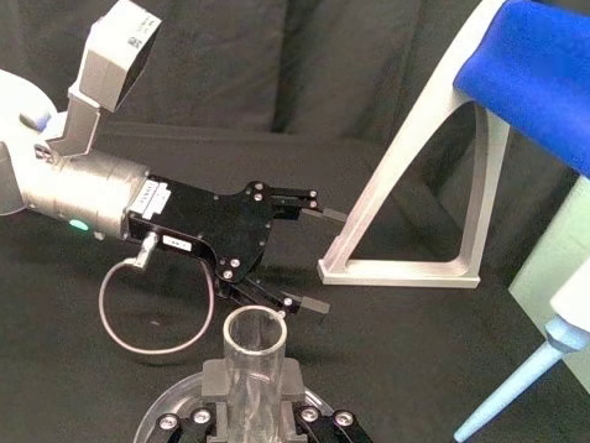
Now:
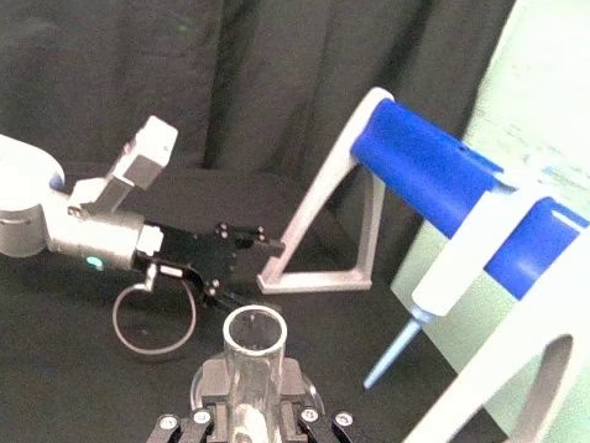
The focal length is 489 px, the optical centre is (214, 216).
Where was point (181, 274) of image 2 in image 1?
[190, 247]
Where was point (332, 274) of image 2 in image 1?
[422, 264]
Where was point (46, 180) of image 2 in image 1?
[18, 113]
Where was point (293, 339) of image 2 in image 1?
[360, 350]
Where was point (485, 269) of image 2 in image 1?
out of view
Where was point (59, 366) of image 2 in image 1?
[36, 357]
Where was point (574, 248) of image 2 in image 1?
out of view
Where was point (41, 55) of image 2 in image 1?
out of view
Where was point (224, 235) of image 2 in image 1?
[258, 198]
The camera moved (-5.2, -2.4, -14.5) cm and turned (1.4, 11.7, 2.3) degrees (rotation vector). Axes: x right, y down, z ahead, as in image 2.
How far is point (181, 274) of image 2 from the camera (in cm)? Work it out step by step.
Same point in image 1: (190, 247)
Lens distortion: small
Without the rotation = (190, 247) rotated by (-1.4, -11.7, -2.3) degrees = (89, 263)
Shift in x = 89 - 181 = -92 px
Pixels from centre = 89 - 214 = -125 px
Depth = (focal length × move right - pixels from centre × move ahead) / shift = (489 × (-5.2) - (-125) × (-14.5)) / (-92) = (-2542.8 - 1812.5) / (-92) = -4355.3 / (-92) = 47.3 cm
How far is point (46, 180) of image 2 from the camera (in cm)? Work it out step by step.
Same point in image 1: (18, 113)
Lens distortion: small
Without the rotation = (18, 113) rotated by (-1.4, -11.7, -2.3) degrees = (-113, 125)
Shift in x = -113 - 46 = -159 px
Pixels from centre = -113 - 214 = -327 px
Depth = (focal length × move right - pixels from centre × move ahead) / shift = (489 × (-5.2) - (-327) × (-14.5)) / (-159) = (-2542.8 - 4741.5) / (-159) = -7284.3 / (-159) = 45.8 cm
